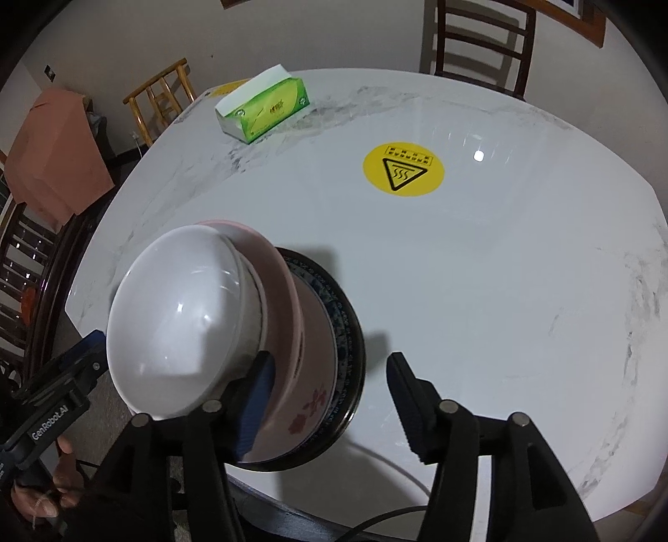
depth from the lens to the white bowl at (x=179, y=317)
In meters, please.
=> It's roughly 0.157 m from the lens.
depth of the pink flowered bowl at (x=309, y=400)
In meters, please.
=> It's roughly 0.181 m from the lens.
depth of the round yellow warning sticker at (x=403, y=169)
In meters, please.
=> It's roughly 0.272 m from the lens.
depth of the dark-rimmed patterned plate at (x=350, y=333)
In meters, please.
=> It's roughly 0.192 m from the lens.
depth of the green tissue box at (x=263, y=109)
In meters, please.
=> It's roughly 0.307 m from the lens.
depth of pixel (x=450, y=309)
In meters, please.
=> It's roughly 0.208 m from the lens.
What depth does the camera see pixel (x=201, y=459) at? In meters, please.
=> I'd say 0.051 m.
